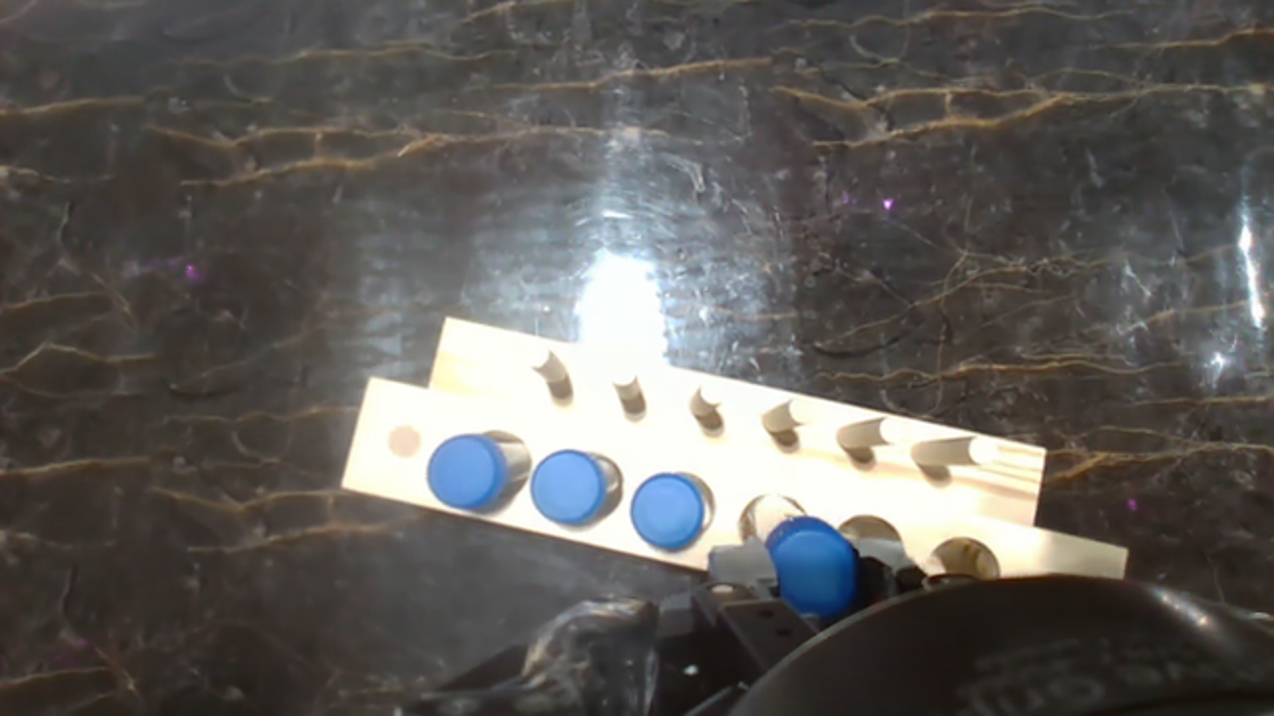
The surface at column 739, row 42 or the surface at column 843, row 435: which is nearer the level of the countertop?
the surface at column 739, row 42
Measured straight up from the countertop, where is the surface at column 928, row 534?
83 mm
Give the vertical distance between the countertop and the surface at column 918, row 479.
16 mm
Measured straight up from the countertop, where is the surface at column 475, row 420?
82 mm
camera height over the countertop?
359 mm
